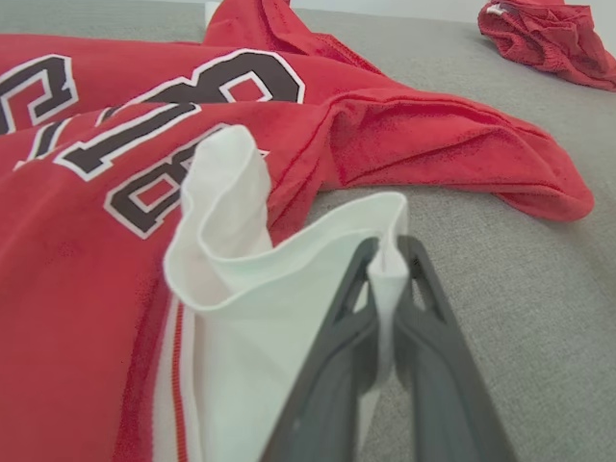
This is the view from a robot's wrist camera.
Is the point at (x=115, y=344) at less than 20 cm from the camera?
yes
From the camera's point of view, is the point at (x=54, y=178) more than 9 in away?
no
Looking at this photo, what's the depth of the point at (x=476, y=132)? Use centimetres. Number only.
24.1
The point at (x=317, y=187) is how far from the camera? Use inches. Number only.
8.4
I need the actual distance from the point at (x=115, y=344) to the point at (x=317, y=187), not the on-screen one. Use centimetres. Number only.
10.2
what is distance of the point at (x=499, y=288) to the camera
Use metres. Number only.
0.223
